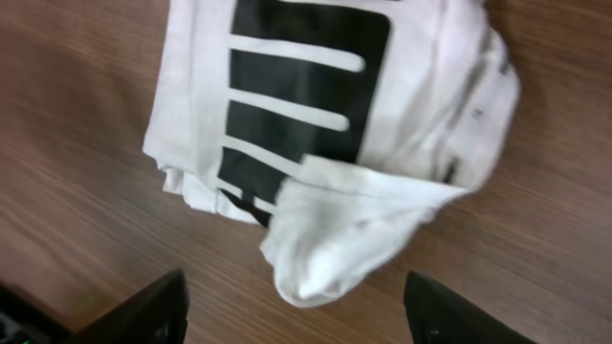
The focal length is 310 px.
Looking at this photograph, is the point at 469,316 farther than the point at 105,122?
No

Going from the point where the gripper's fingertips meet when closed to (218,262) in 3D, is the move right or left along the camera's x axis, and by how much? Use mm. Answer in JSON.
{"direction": "left", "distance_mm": 80}

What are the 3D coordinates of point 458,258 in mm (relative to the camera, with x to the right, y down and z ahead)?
(112, 63, 223)

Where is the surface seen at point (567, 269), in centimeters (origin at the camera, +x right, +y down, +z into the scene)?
(17.4, 6.5, 20.2)

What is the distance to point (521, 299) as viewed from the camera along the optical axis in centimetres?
21.6

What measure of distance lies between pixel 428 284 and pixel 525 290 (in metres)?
0.187

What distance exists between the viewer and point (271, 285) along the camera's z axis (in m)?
0.281

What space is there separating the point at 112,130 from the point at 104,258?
0.493 feet

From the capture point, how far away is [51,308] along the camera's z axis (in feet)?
1.320

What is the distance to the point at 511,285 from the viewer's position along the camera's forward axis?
21.6cm

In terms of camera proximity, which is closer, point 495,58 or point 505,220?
point 495,58

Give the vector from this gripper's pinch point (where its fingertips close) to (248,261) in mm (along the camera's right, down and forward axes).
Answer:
(-50, 48, 188)

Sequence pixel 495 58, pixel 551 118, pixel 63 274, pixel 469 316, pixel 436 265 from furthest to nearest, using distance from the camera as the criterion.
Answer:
pixel 63 274
pixel 436 265
pixel 551 118
pixel 495 58
pixel 469 316

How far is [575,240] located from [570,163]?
0.166 feet

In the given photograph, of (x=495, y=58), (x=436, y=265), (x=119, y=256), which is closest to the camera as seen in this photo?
(x=495, y=58)

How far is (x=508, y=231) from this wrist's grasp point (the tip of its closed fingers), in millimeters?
180

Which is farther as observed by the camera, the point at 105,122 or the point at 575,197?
the point at 105,122

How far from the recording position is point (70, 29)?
28.6cm

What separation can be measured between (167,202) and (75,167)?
0.397 feet

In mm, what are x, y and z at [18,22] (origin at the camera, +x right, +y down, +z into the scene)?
(-281, -147, 304)

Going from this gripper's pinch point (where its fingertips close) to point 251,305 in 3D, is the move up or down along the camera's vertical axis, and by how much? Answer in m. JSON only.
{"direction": "down", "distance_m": 0.093}

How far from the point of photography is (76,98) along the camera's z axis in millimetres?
303

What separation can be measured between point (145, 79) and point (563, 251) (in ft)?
1.130

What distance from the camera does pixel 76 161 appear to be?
1.061 feet

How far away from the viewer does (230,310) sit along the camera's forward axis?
0.303 metres

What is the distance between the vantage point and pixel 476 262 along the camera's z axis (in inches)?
8.64

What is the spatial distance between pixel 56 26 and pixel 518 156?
0.403 metres
